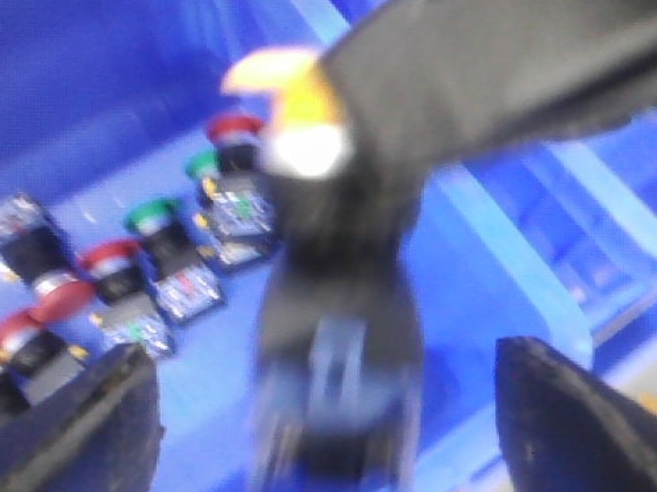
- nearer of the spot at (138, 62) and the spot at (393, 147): The spot at (393, 147).
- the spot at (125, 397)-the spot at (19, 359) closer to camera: The spot at (125, 397).
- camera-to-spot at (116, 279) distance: 0.388 m.
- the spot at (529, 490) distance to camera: 0.104 m.
